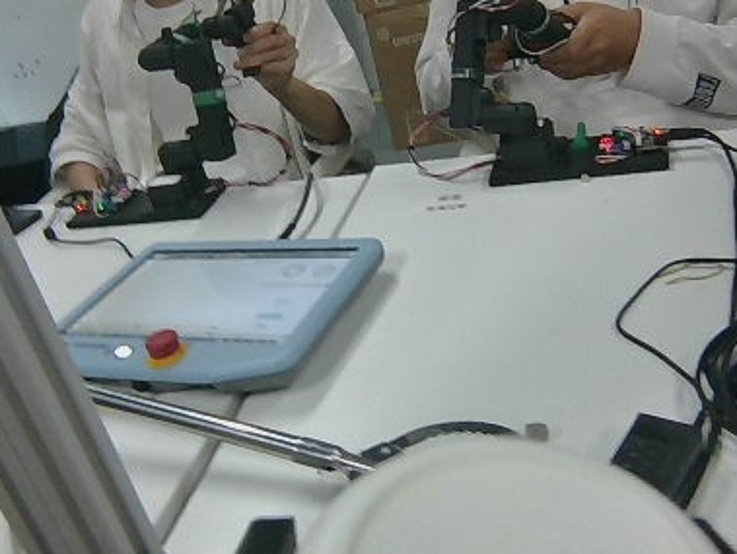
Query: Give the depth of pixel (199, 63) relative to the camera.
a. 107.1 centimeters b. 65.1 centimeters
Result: a.
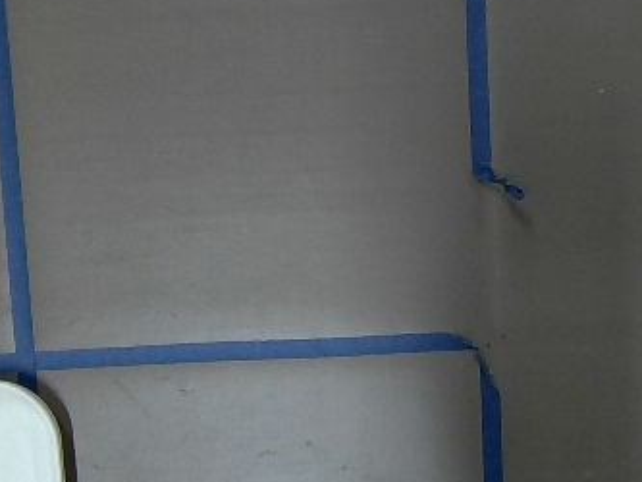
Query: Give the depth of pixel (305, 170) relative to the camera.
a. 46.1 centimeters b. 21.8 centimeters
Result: a.
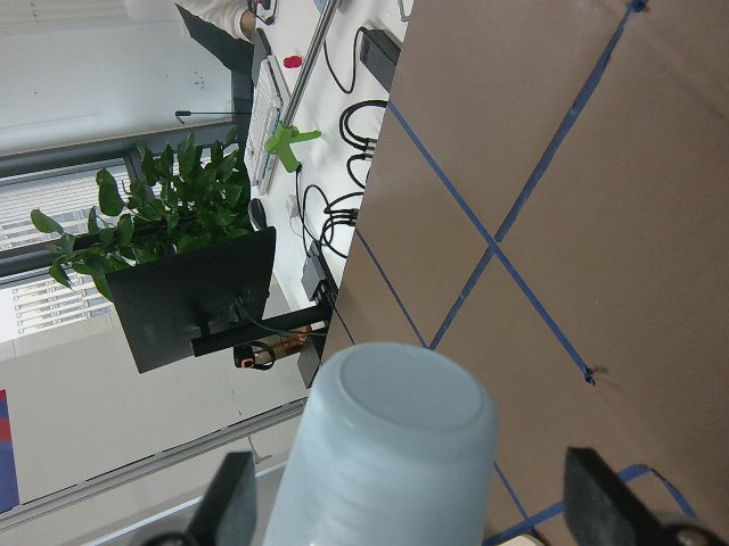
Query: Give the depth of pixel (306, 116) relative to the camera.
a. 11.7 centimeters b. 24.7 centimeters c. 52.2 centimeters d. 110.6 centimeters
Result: d.
